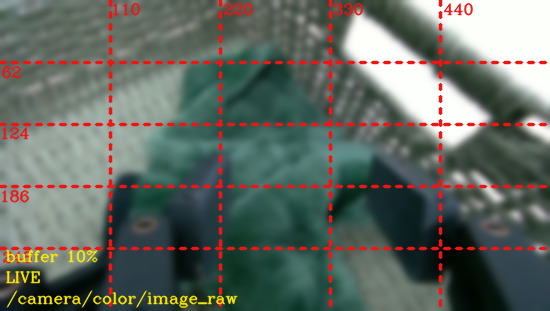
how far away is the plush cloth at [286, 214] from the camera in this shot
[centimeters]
13.2 centimetres

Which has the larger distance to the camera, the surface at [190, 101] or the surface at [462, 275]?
The surface at [190, 101]

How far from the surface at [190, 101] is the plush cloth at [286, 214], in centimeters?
11.5 centimetres

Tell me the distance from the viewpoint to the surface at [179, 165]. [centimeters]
16.6 centimetres

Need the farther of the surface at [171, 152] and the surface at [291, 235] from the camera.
The surface at [171, 152]

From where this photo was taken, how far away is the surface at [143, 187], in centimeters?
16.0 centimetres

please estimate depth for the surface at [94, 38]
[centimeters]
22.5 centimetres

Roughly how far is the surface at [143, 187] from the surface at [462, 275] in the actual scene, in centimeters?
15.2 centimetres

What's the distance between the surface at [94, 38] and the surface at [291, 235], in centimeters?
22.3 centimetres

